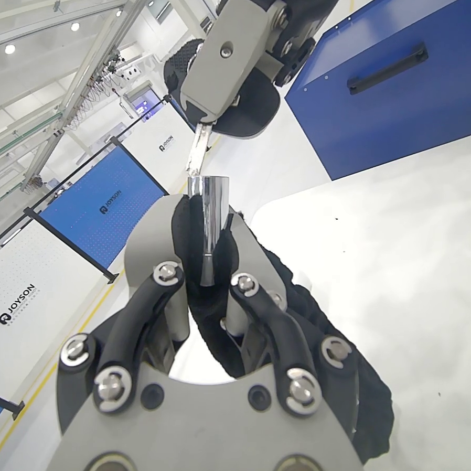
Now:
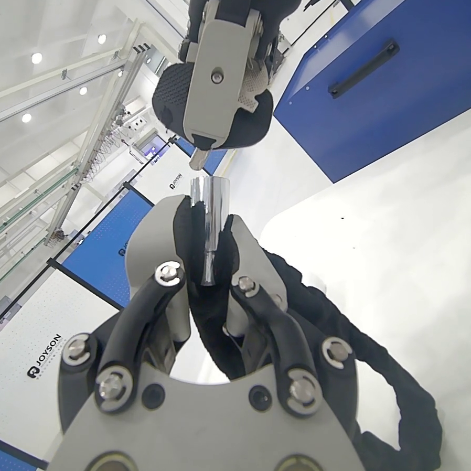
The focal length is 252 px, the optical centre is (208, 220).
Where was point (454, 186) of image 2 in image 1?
[450, 209]
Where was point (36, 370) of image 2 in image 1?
[7, 317]
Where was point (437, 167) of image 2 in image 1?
[437, 186]
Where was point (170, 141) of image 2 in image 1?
[165, 99]
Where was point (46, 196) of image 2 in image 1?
[26, 139]
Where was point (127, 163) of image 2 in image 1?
[115, 114]
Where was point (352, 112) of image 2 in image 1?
[365, 111]
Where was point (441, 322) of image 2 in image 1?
[416, 338]
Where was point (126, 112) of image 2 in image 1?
[120, 58]
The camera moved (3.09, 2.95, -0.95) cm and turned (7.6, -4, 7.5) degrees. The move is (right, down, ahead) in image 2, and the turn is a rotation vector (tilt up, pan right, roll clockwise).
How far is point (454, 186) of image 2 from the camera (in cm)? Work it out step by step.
In image 1: (450, 209)
Lens distortion: too large to triangulate
Estimated depth ≈ 34.6 cm
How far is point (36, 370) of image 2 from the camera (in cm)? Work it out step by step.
In image 1: (7, 317)
Lens distortion: too large to triangulate
Estimated depth ≈ 224.2 cm
